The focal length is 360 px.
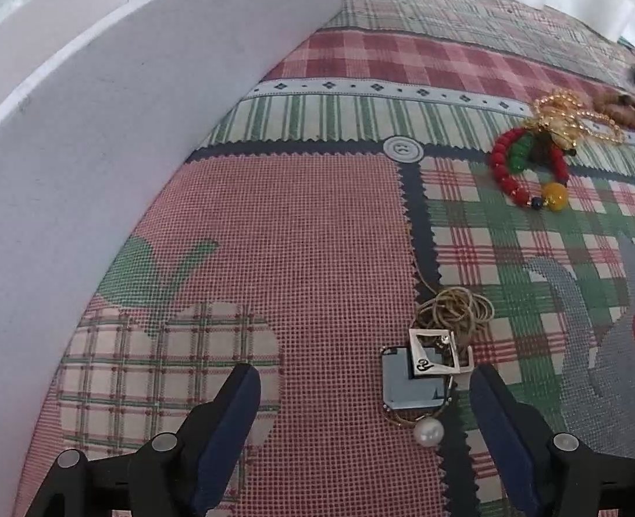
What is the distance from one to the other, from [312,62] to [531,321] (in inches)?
8.88

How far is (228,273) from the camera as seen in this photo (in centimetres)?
15.5

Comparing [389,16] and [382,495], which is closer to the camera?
[382,495]

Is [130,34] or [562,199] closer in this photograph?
[130,34]

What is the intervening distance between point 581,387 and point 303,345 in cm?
12.8

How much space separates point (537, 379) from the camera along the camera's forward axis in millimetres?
127

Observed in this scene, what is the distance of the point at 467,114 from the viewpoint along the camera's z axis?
214 millimetres

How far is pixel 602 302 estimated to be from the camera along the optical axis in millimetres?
145

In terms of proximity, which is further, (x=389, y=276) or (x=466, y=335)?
(x=389, y=276)

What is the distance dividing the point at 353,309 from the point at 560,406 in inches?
4.02

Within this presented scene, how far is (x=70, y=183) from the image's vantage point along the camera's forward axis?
11.6cm

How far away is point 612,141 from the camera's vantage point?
216mm

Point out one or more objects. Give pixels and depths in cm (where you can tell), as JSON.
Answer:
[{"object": "brown wooden bead bracelet", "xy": [625, 110]}, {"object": "tall white cardboard box wall", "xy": [93, 171], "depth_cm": 12.6}, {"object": "shiny gold bead chain", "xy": [570, 119]}, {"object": "thin gold cord", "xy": [453, 308]}]

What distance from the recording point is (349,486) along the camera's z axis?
109mm

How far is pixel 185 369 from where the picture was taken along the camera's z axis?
13.4cm

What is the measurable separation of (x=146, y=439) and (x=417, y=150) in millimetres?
197

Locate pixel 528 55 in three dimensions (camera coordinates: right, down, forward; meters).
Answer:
(0.209, -0.216, 0.280)

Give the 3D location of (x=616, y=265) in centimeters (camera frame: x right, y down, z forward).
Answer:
(17.4, 0.2, 15.7)
